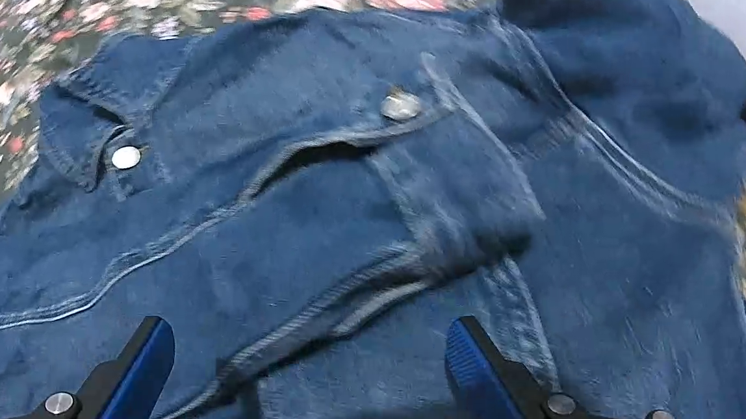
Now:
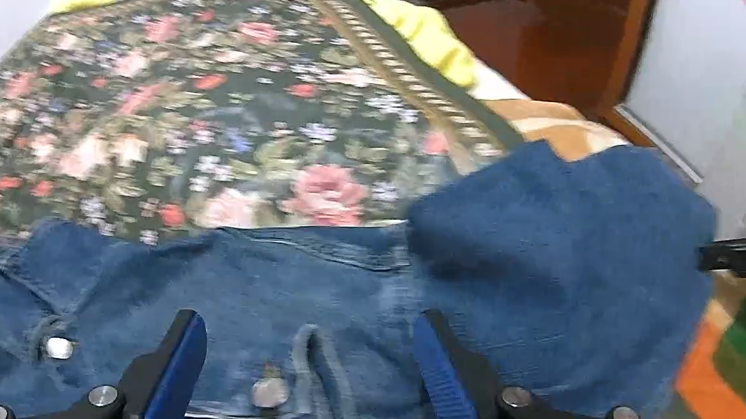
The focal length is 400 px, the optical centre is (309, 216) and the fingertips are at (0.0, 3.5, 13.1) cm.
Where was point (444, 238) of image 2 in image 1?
out of view
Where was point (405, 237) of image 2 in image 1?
[499, 9]
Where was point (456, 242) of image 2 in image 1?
out of view
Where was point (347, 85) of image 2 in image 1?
out of view
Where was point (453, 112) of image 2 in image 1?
out of view
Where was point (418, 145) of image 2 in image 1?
out of view
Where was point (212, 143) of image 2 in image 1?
out of view
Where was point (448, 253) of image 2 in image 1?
[548, 0]
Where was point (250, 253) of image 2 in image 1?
[352, 23]
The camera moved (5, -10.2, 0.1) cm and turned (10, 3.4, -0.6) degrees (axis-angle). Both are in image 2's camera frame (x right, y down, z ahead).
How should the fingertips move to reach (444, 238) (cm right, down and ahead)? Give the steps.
Match in image 1: out of view, so can't triangulate
Depth by eye ~ 18.5 cm
Right of the camera ~ 6.5 cm
Down from the camera ~ 1.0 cm
From the fingertips = (right, down, depth) - fingertips = (6.5, 1.0, 18.5) - (0.0, 3.5, 13.1) = (6.5, -2.5, 5.4) cm
Is that point where the fingertips would close? no
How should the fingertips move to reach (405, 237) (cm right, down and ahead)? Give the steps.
Match in image 1: (499, 9)
Lens distortion: too large to triangulate
Depth by eye ~ 22.7 cm
Right of the camera = (x - centre x) * depth / focal length = (405 - 309) * 22.7 / 400 = 5.4 cm
Down from the camera = (y - centre y) * depth / focal length = (237 - 216) * 22.7 / 400 = 1.2 cm
From the fingertips = (right, down, depth) - fingertips = (5.4, 1.2, 22.7) - (0.0, 3.5, 13.1) = (5.4, -2.3, 9.6) cm
Is that point where the fingertips would close? no
